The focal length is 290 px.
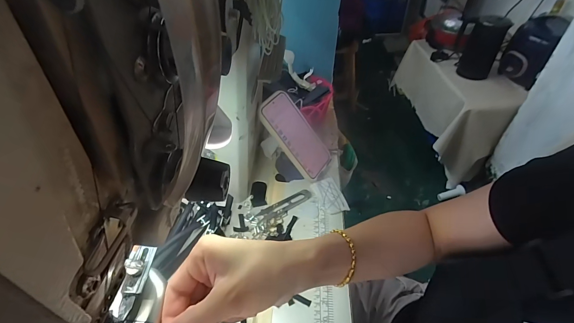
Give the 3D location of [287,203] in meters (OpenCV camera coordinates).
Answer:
(0.000, 0.074, 0.503)

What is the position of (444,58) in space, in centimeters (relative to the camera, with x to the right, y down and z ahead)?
(79.2, -51.8, 148.0)

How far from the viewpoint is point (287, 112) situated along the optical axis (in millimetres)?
520

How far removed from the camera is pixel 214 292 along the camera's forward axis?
20.2 centimetres

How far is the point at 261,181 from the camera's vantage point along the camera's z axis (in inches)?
21.70

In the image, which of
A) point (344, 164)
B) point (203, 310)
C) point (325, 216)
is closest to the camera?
point (203, 310)

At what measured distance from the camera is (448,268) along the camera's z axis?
0.292 meters

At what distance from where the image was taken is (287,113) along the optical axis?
1.701 ft

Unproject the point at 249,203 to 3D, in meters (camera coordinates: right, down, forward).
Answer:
(-0.064, 0.072, 0.498)

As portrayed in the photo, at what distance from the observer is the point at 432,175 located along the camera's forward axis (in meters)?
1.556

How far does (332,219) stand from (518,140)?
1090 mm

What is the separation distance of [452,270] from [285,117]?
1.095 ft

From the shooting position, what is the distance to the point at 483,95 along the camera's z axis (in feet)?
4.318

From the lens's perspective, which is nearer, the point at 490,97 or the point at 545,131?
the point at 545,131

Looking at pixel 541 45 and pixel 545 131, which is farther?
pixel 541 45

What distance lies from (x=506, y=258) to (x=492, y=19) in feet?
4.333

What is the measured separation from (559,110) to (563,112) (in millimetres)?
12

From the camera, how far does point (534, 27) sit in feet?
3.839

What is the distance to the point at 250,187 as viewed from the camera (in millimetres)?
534

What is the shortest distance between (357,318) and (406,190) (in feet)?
3.676

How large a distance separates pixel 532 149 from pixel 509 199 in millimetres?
1044

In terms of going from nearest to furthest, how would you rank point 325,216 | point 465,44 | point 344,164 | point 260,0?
point 260,0, point 325,216, point 344,164, point 465,44
